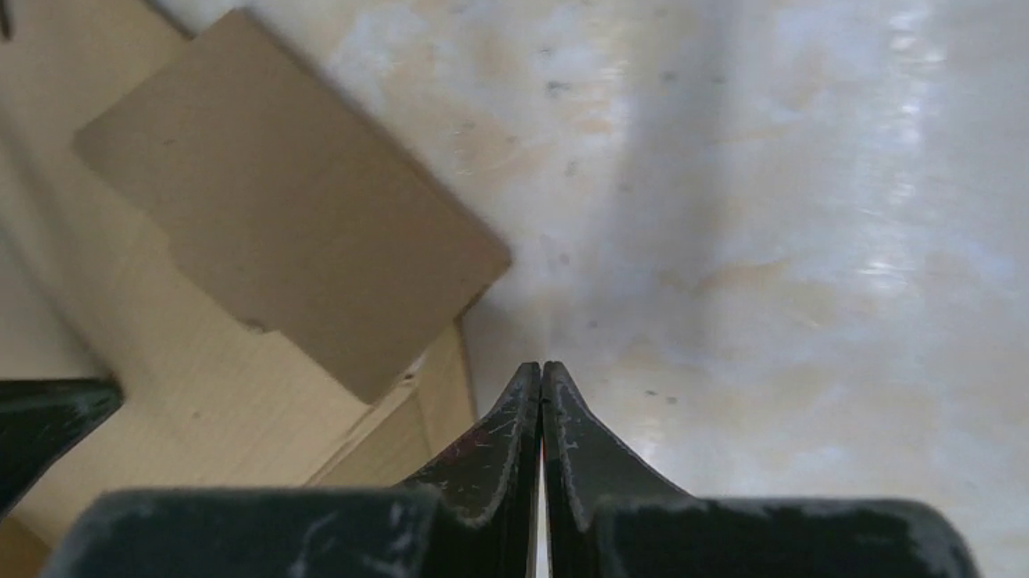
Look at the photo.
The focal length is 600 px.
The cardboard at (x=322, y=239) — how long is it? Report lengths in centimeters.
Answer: 9.7
